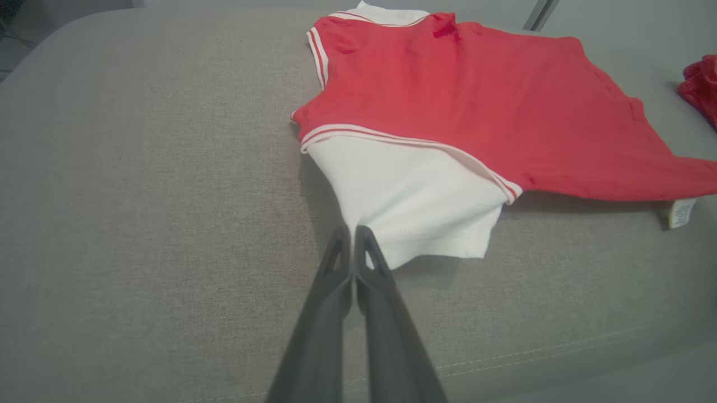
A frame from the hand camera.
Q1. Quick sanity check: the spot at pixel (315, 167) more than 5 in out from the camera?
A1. Yes.

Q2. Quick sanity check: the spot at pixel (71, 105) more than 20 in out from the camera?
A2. No.

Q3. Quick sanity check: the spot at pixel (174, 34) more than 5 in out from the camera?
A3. Yes.

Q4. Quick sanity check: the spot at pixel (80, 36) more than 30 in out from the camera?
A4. No.

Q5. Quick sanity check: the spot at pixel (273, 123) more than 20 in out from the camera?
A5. No.

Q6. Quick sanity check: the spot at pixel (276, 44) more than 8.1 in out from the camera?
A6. Yes.

